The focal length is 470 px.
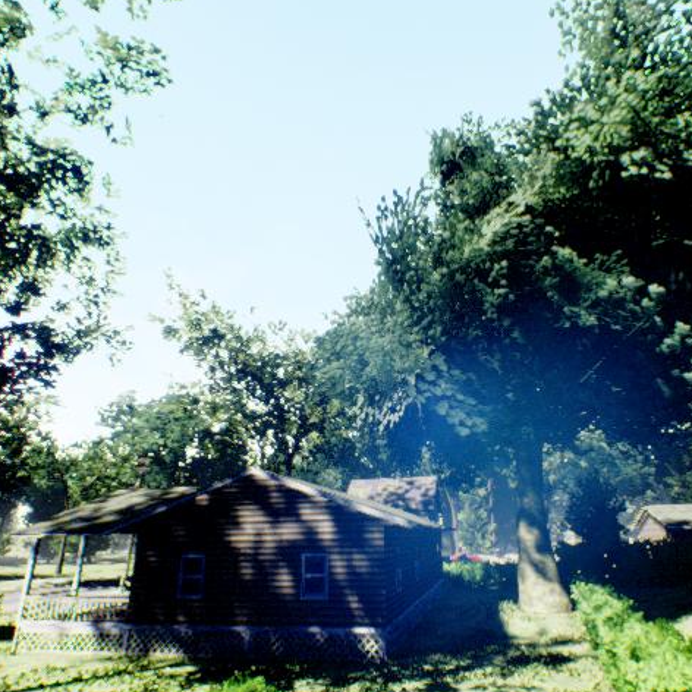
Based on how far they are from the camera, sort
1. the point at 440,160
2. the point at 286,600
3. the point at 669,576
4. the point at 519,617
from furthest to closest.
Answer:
1. the point at 669,576
2. the point at 440,160
3. the point at 519,617
4. the point at 286,600

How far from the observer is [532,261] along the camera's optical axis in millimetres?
16814

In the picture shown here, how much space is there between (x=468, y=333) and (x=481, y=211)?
5.96m

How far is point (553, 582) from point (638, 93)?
20.8 meters

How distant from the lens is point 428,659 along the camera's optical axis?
49.9ft

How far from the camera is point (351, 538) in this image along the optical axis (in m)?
16.8

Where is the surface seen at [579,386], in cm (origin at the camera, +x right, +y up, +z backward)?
(1161, -202, -2201)

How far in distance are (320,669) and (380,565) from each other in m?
3.72

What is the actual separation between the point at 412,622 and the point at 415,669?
7027mm

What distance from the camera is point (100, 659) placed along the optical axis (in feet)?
56.8

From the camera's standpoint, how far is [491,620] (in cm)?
2014

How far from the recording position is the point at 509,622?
19.4 meters

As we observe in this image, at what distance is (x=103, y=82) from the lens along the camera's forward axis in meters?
14.0

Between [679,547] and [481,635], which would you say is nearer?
[481,635]

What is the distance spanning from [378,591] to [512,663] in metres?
4.91

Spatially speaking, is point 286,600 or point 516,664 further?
point 286,600

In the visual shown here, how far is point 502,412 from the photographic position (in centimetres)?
1868

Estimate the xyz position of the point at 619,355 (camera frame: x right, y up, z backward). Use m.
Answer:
(9.49, -0.35, -15.35)

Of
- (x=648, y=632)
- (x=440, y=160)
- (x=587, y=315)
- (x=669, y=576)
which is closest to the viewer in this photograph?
(x=648, y=632)

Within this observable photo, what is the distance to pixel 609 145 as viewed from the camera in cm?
1590

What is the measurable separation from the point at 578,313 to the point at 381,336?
12.7 meters

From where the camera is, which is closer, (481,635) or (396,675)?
(396,675)

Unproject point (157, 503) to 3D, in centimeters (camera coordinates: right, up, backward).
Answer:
(-875, -752, -2261)
